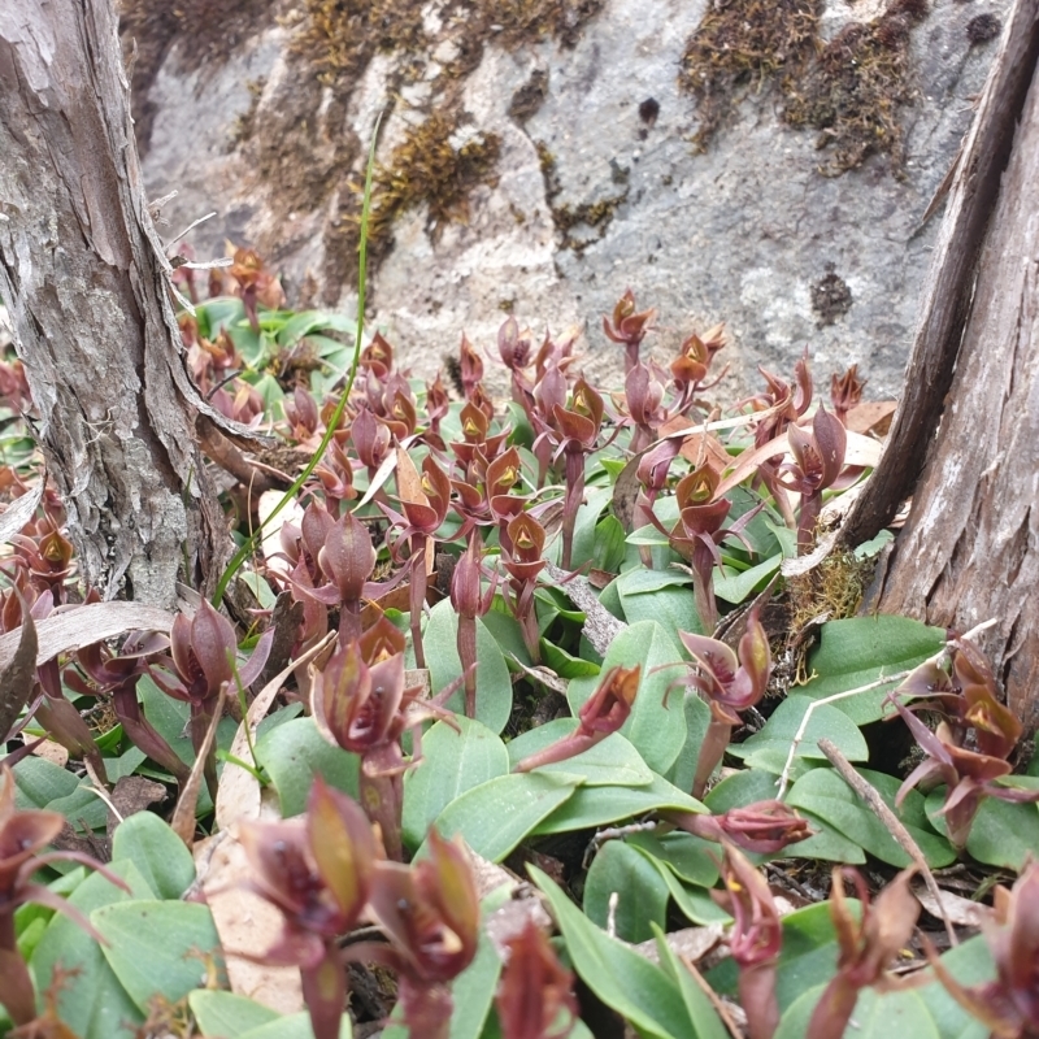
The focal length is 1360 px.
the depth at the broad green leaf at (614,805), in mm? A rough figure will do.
347
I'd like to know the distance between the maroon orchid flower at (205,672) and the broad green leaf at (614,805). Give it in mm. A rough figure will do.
114
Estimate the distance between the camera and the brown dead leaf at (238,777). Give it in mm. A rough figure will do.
363
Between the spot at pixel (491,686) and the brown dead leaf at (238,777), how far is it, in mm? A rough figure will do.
79
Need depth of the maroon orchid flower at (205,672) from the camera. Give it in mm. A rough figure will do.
363
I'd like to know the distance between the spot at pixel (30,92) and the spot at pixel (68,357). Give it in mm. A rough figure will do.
75
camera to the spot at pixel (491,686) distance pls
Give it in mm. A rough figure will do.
400
